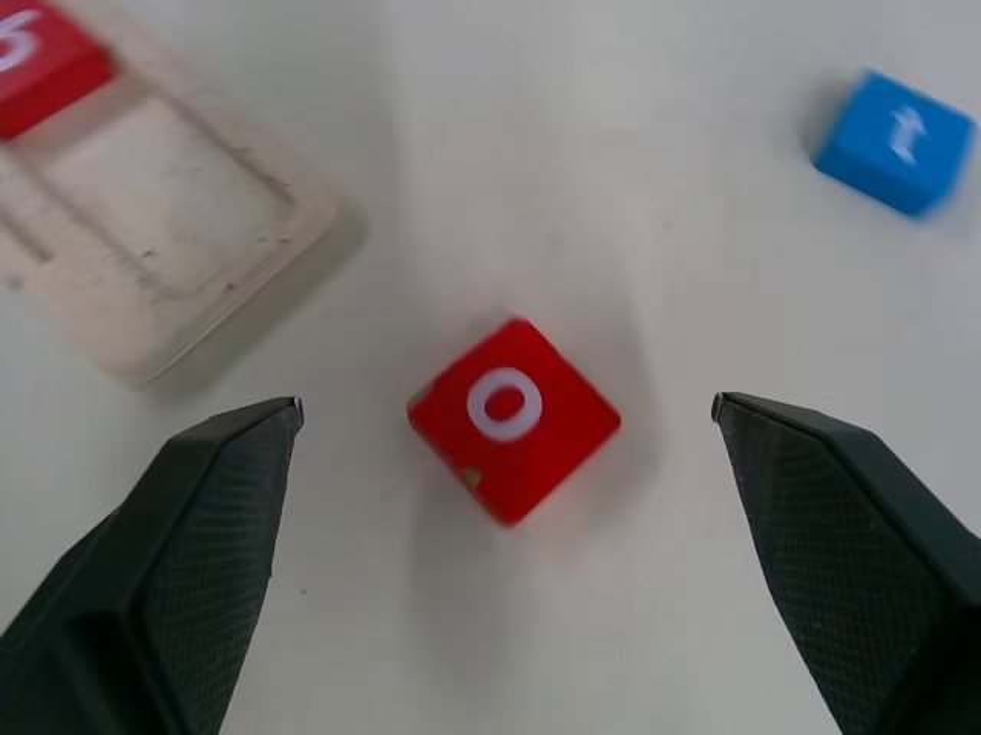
Input: If a laser pointer held at the blue block at pixel x=897, y=146 put its dot on the red block at pixel x=512, y=417, in which direction across the image was it shining, right or left?
Output: left
Input: Packing a shelf left to right in the order shown in the photo, does the blue block at pixel x=897, y=146 go in before or after the red block at pixel x=512, y=417?
Output: after
